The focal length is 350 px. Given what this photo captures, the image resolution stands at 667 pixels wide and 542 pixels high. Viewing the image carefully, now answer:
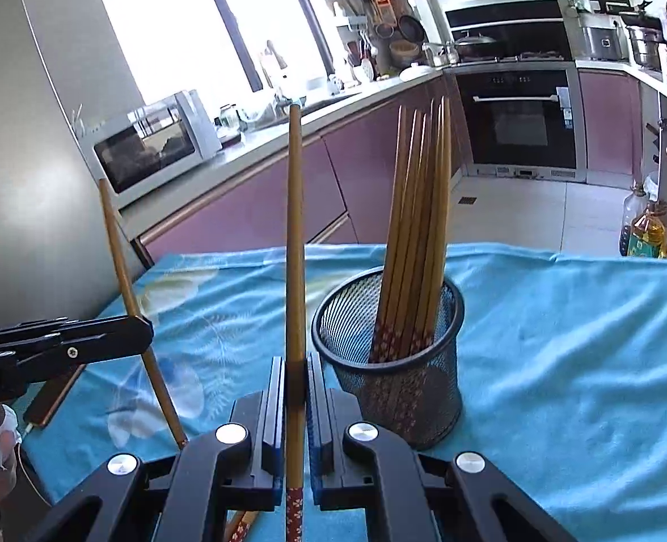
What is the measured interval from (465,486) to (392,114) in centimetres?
173.2

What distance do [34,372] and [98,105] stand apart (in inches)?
54.07

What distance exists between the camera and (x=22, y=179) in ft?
1.409

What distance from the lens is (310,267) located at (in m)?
0.452

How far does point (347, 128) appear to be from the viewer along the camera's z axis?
1.303 metres

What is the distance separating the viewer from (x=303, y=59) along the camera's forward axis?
206.3 centimetres

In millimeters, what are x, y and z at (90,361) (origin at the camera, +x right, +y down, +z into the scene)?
(-110, 42, 127)

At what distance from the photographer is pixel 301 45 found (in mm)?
2030

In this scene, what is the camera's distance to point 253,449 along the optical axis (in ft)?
0.247

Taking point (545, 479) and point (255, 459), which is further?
point (545, 479)

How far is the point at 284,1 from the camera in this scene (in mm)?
1843

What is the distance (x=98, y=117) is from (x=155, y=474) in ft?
4.681

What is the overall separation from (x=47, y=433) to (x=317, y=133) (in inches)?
45.98

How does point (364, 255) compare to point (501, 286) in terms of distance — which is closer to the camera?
point (501, 286)

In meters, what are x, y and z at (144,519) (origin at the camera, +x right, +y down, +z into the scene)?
(-0.041, 0.057, 0.055)

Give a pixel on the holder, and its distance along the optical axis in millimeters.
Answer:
(404, 388), 179 millimeters

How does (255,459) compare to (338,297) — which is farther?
(338,297)

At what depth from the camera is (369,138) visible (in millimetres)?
1427
